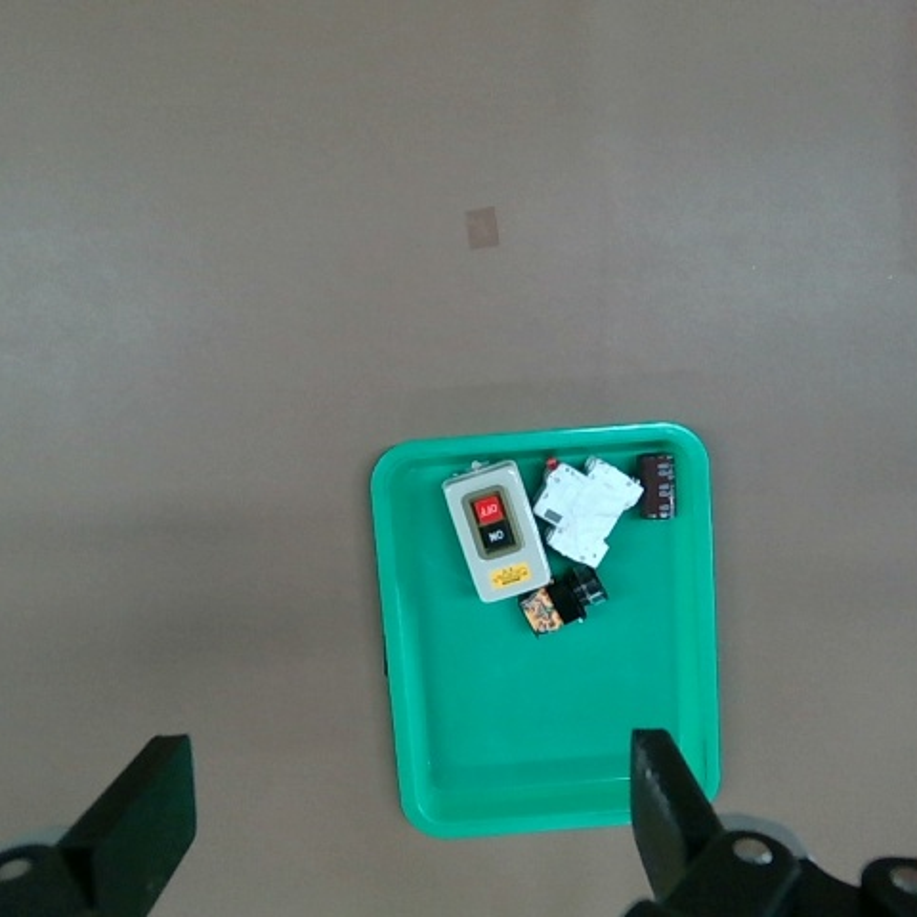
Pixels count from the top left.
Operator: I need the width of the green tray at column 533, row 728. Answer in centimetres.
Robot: roughly 26.7 centimetres
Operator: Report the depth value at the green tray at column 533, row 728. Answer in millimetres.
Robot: roughly 631 millimetres
